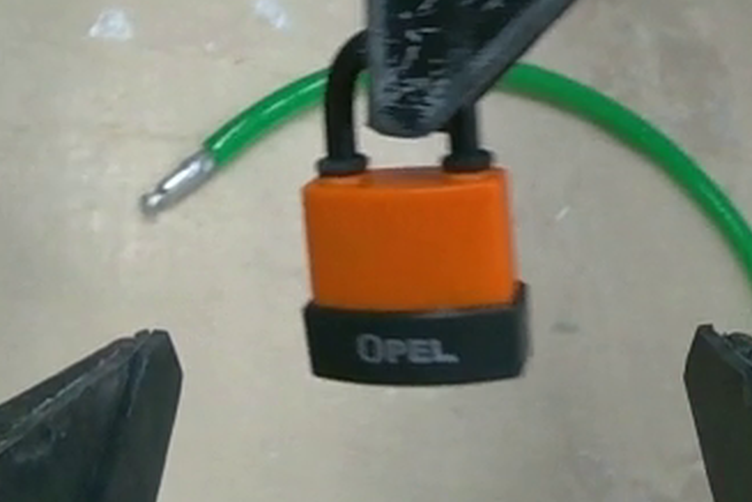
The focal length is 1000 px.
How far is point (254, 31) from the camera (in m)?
0.448
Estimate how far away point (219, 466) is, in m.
0.367
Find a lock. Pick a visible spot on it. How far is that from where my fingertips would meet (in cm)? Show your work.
Where the fingertips would meet: at (435, 319), depth ~ 14.8 cm
Lock: at (412, 318), depth ~ 19.8 cm
Ahead = object depth - fingertip depth = 19.8 - 14.8 = 5.0 cm
Right of the fingertips ~ -0.5 cm
Down from the fingertips ~ 0.9 cm
Total distance = sqrt(ahead**2 + right**2 + down**2) = sqrt(5.0**2 + (-0.5)**2 + 0.9**2) = 5.1 cm
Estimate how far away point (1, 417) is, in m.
0.102
